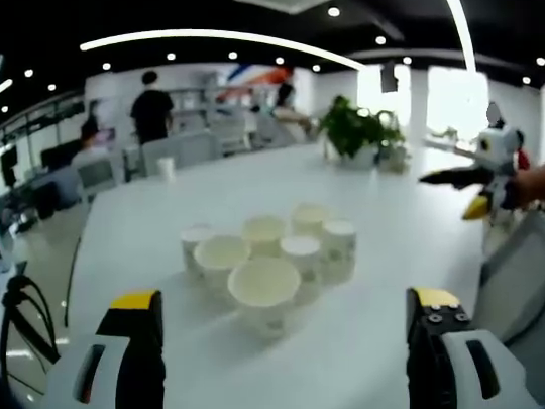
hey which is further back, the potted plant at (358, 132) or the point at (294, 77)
point at (294, 77)
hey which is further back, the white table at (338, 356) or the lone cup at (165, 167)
lone cup
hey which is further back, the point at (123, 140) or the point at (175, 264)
point at (123, 140)
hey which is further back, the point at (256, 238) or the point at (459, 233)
point at (459, 233)
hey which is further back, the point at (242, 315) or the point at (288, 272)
point at (242, 315)
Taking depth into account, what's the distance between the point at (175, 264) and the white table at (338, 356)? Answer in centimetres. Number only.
30.7
